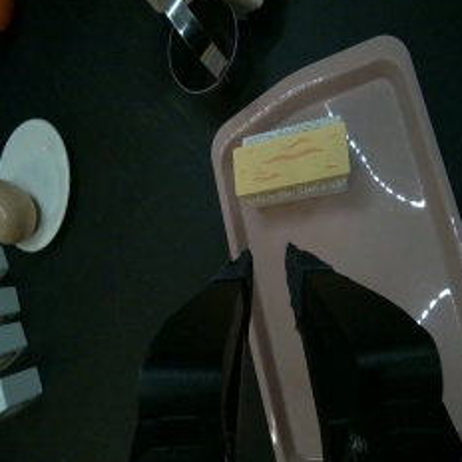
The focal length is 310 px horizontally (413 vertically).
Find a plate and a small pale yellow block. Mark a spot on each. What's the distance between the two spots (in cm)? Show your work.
Plate: pixel (397, 231), depth ≈ 20.3 cm
Small pale yellow block: pixel (321, 154), depth ≈ 19.0 cm
Offset in the image plane ≈ 6.3 cm
Depth offset = 20.3 - 19.0 = 1.3 cm
Total distance = √(offset in the image plane² + depth offset²) = √(6.3² + 1.3²) = 6.4 cm
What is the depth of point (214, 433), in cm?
6.9
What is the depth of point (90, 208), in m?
0.290
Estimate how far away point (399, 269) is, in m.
0.201
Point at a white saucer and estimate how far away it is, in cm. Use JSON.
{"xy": [34, 156], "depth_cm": 31.5}
